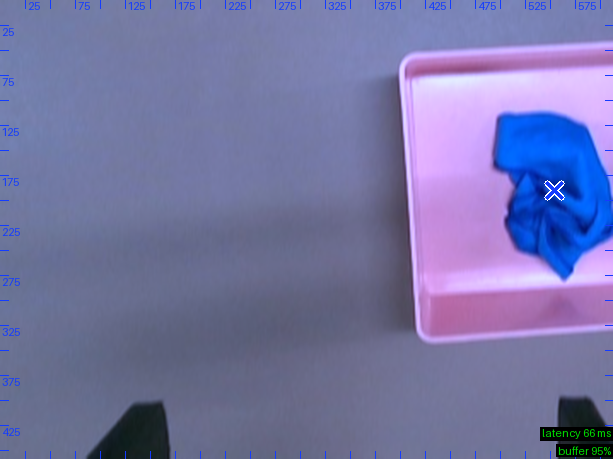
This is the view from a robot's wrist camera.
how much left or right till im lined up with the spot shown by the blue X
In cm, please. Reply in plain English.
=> 14.4 centimeters right, roughly.
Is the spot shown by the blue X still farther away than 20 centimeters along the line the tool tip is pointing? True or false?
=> True.
